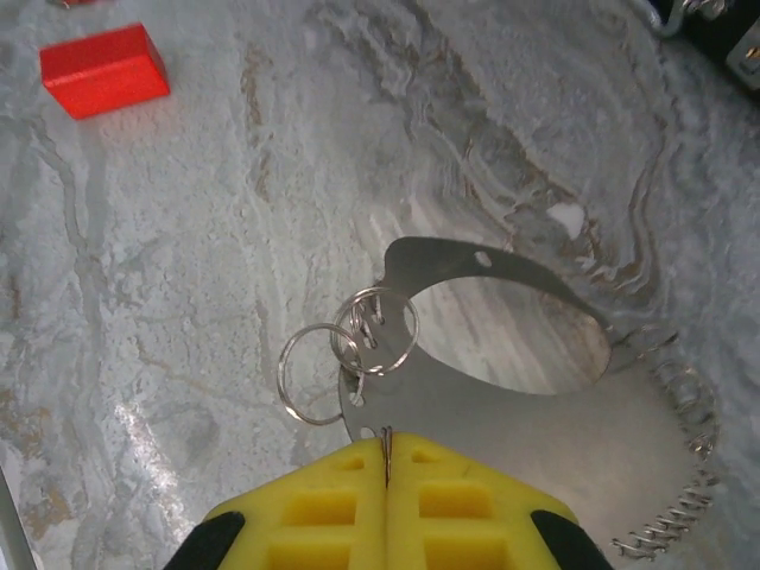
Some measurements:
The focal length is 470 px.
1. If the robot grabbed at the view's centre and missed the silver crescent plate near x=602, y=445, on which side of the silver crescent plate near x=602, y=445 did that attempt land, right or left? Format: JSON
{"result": "left"}
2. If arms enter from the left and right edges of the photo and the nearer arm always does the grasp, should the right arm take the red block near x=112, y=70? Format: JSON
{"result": "no"}
